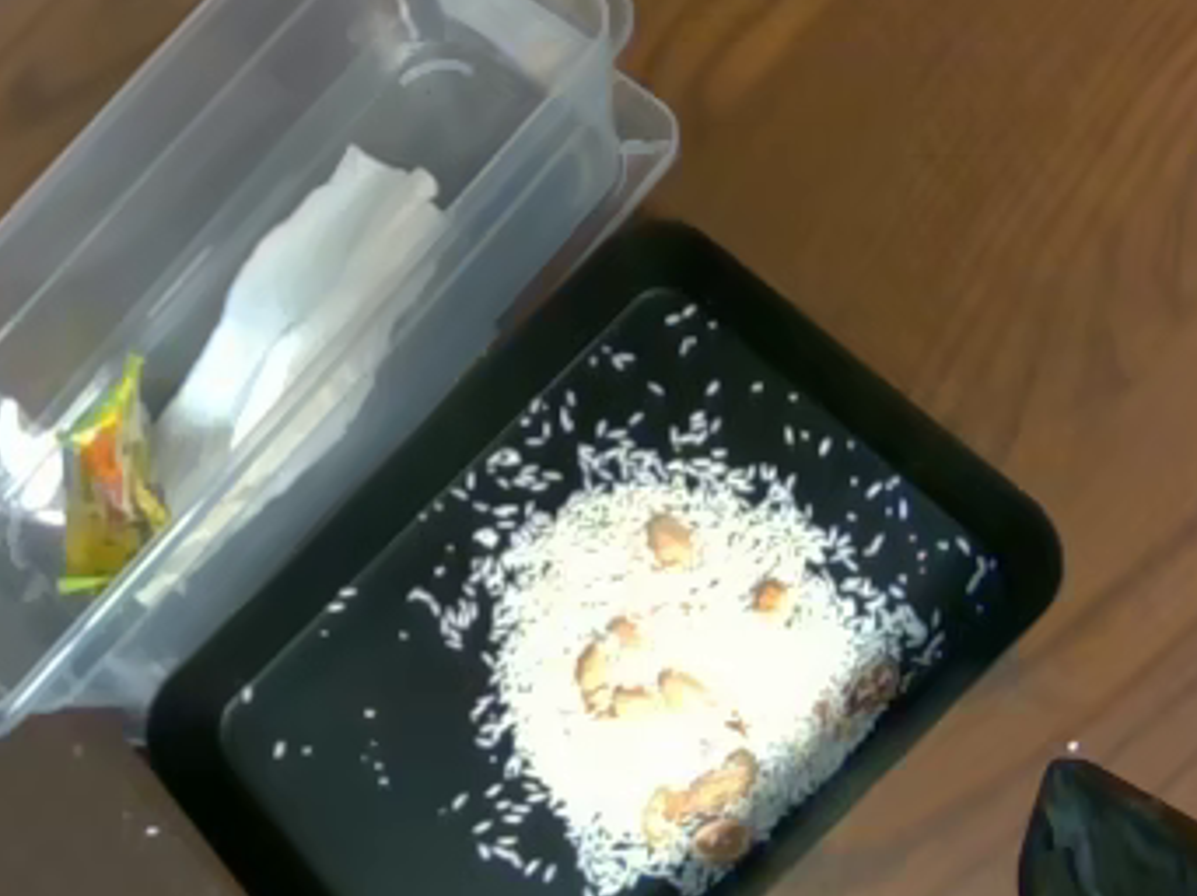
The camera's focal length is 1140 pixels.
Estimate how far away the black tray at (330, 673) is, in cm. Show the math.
True size ≈ 19.7 cm
Edge pixels: (385, 469), (788, 863)
Size in the image = sqrt((788 - 385)^2 + (863 - 469)^2) = 564 px
Distance = focal length * true size / size in the image = 1140 * 19.7 / 564 = 39.8 cm
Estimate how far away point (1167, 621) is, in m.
0.366
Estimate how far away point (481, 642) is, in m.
0.416
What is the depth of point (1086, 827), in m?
0.086
